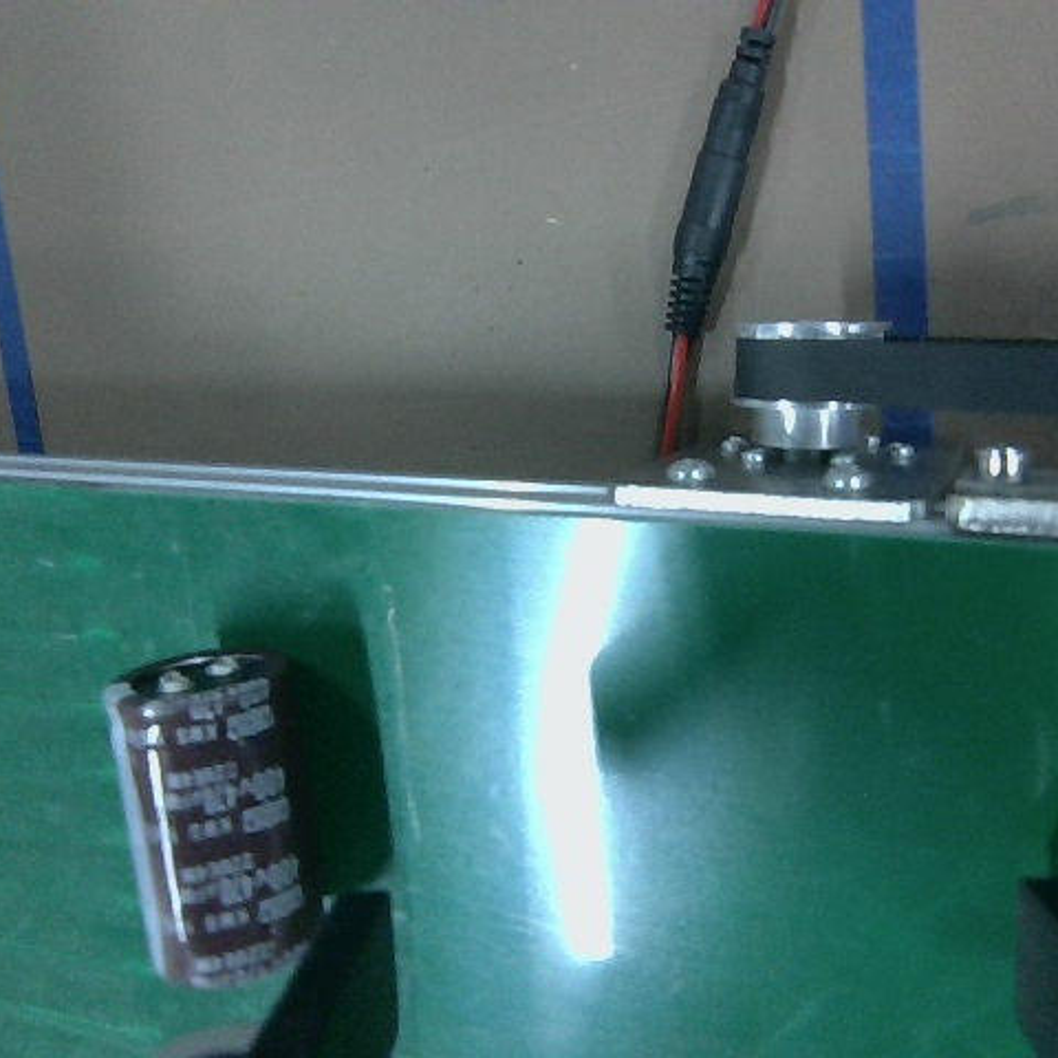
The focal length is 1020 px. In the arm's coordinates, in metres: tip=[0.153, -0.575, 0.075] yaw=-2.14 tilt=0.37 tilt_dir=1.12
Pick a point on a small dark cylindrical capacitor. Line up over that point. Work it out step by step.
Small dark cylindrical capacitor: at (203, 721)
Going straight down, the gripper lands at: (709, 889)
Error right in the image ~ -0.081 m
Error up in the image ~ 0.026 m
Image right, in the arm's axes = (cos(yaw), sin(yaw)) = (cos(-2.14), sin(-2.14)) = (-0.539, -0.842)
Image up, in the arm's axes = (-sin(yaw), cos(yaw)) = (0.842, -0.539)
Move = error right * image right + error up * image up = -0.081 * (-0.539, -0.842) + 0.026 * (0.842, -0.539) = (0.066, 0.054) m
New position = tip + move = (0.153, -0.575) + (0.066, 0.054) = (0.219, -0.521) m
Distance to move = sqrt(0.066**2 + 0.054**2) = 0.085 m
Lined up to begin with (within 0.02 m)? 0.085 >= 0.02, so no
